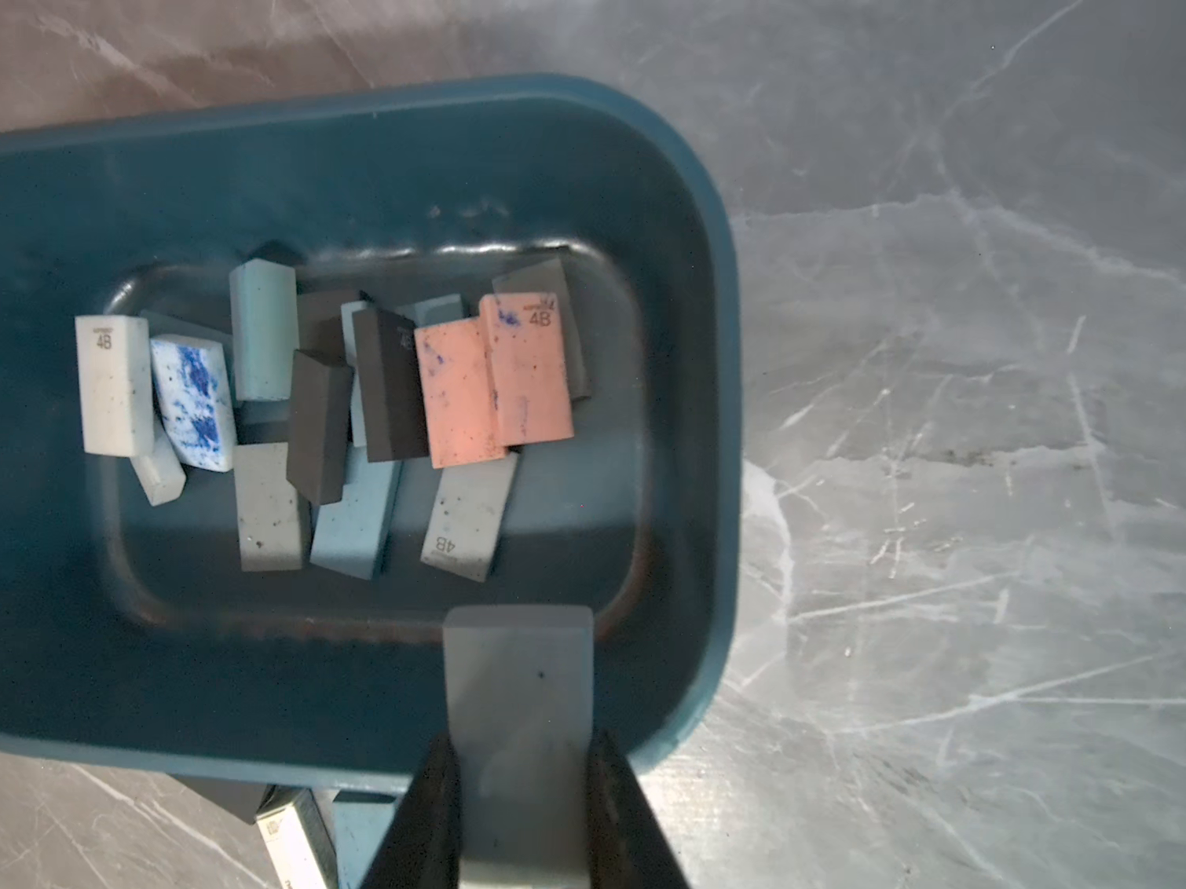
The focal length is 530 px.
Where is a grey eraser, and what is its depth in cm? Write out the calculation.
Position in the image: (518, 694)
Opposite edges: (455, 749), (589, 749)
Span in the image = 589 - 455 = 134 px
Actual span ~ 2.2 cm
Distance from the camera = focal length * actual span / span in the image = 530 * 2.2 / 134 = 8.7 cm
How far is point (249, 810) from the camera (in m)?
0.205
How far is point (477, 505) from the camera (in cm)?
18.2
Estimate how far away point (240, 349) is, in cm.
18.7
